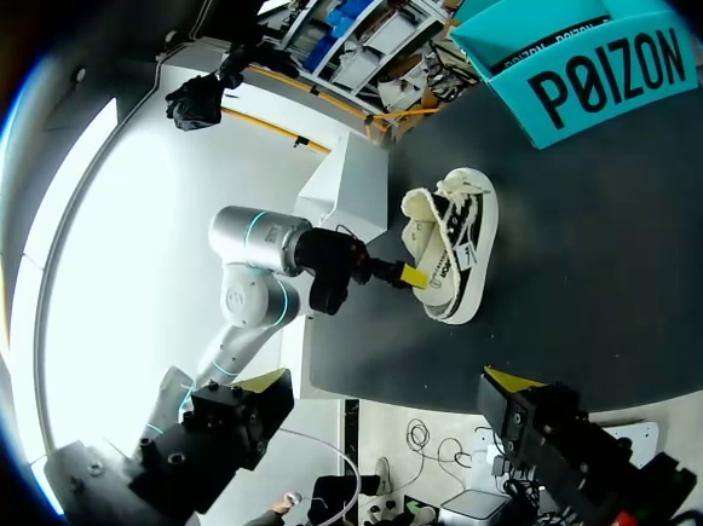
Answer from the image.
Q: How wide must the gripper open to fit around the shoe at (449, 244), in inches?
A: Approximately 5.2 in.
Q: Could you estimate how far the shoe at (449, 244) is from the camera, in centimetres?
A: The camera is 31.5 cm from the shoe at (449, 244).
